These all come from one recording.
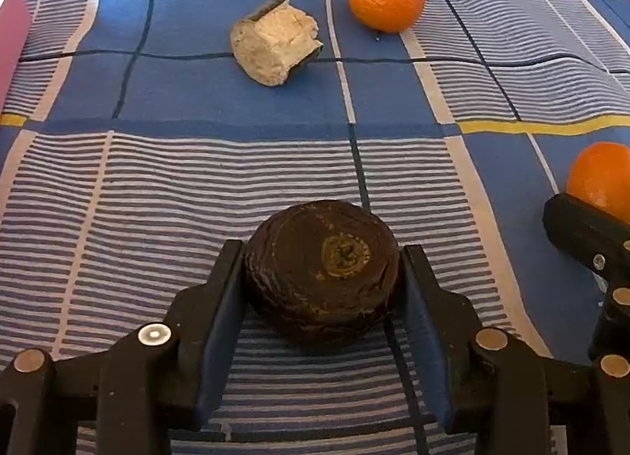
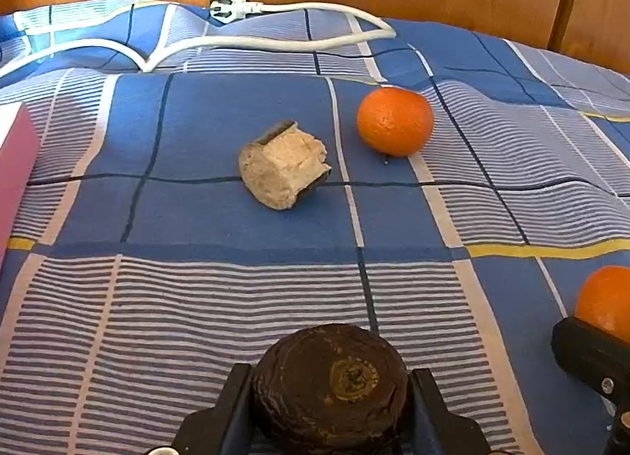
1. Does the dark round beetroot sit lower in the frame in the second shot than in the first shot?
yes
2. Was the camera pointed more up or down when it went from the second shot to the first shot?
down
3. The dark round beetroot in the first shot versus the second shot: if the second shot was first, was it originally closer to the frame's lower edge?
yes
